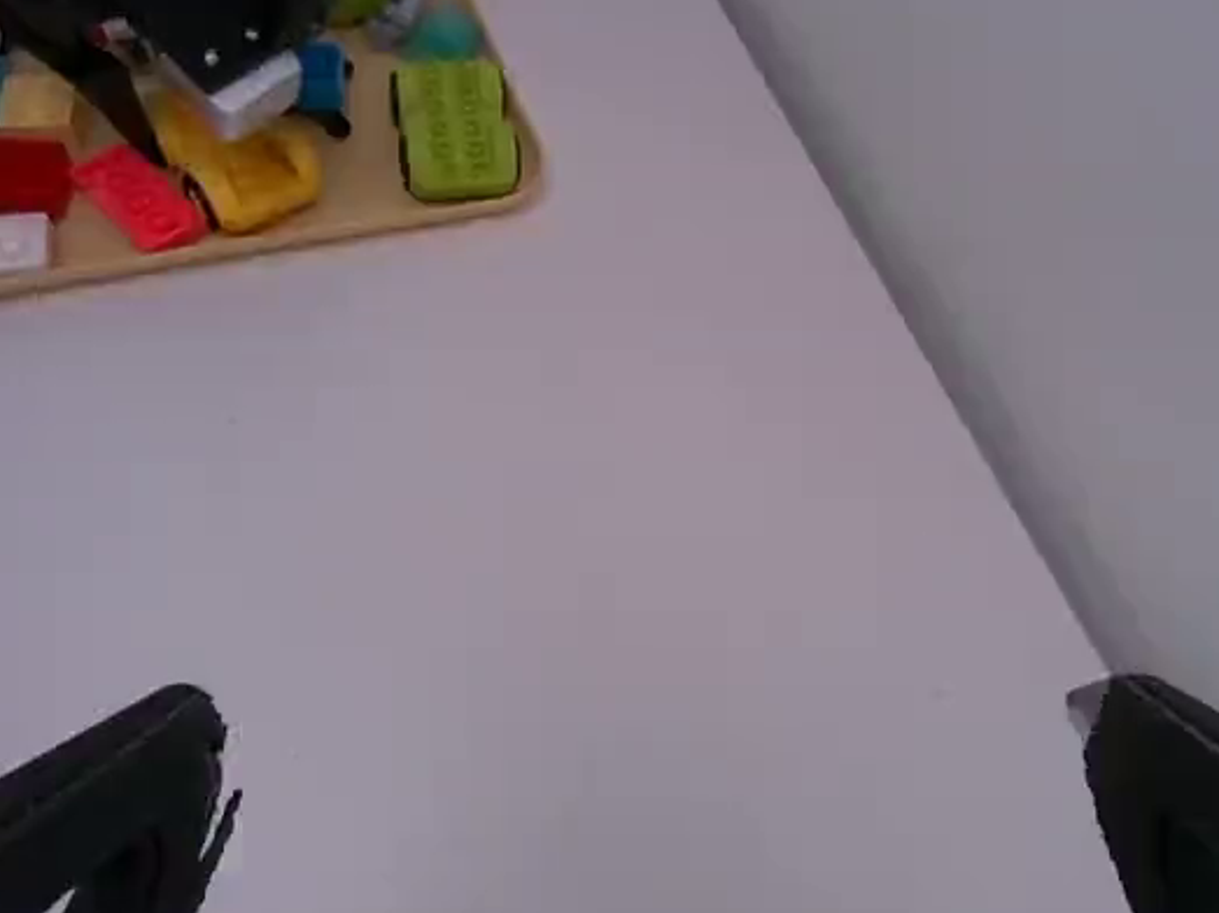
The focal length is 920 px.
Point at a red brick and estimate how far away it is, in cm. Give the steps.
Position in the image: (136, 194)
Edges: (117, 222), (166, 176)
Apparent span = √((166 − 117)² + (222 − 176)²) = 67 px
Real span ≈ 3.2 cm
Distance = focal length × real span / apparent span = 920 × 3.2 / 67 = 43.9 cm
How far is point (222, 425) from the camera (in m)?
0.40
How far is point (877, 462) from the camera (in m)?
0.46
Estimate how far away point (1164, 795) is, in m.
0.08
